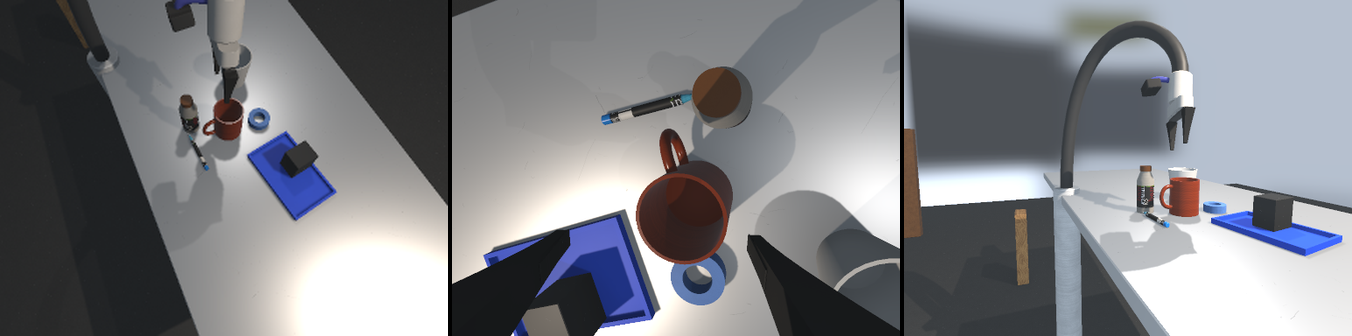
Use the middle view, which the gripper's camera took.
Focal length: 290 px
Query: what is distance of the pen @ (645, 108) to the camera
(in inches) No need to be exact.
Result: roughly 12 in
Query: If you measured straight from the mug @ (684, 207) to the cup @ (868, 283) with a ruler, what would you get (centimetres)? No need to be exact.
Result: roughly 19 cm
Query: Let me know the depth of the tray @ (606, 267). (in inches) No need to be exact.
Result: roughly 14 in
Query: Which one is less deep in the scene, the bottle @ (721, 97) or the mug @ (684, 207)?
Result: the bottle
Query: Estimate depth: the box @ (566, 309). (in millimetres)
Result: roughly 303 mm
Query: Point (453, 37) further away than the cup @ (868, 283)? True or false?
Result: true
